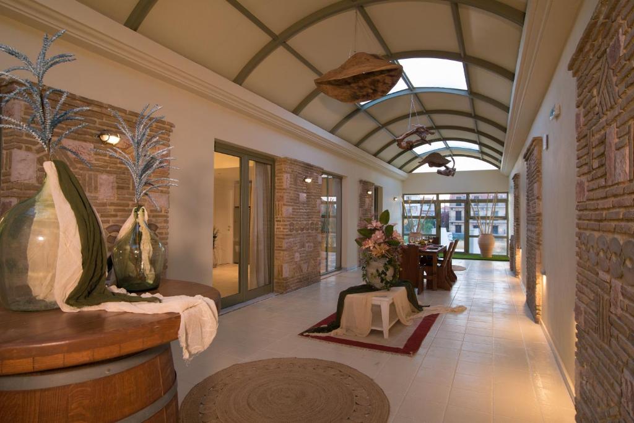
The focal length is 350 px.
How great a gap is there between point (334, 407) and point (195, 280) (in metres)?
2.63

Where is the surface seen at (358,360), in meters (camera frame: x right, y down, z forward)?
(0.40, 1.43, 3.35)

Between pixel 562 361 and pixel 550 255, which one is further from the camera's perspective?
pixel 550 255

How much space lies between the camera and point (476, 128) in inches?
342

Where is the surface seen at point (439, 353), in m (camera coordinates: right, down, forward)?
(1.24, 1.44, 3.54)

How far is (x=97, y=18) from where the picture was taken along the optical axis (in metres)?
3.16

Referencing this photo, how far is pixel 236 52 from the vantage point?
4.60 meters

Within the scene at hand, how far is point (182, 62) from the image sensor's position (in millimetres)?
4051

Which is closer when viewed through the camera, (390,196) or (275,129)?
(275,129)

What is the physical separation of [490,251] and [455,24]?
31.6ft

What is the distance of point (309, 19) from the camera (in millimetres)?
4465

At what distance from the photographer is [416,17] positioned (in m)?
4.45

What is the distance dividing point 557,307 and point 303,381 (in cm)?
259

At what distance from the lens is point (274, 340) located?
3.84 metres

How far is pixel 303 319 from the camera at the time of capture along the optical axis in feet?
15.3

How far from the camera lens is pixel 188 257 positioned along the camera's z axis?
4.36 meters

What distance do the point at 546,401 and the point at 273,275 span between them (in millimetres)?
4386

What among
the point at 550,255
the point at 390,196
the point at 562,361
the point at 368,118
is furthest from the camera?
the point at 390,196

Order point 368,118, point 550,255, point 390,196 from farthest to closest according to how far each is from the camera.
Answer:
point 390,196
point 368,118
point 550,255

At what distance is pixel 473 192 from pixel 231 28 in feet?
37.5

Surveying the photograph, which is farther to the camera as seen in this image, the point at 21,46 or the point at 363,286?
the point at 363,286

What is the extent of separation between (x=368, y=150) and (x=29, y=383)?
9.29 m

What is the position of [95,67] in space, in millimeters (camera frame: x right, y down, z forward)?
(-2170, -1404, 3396)
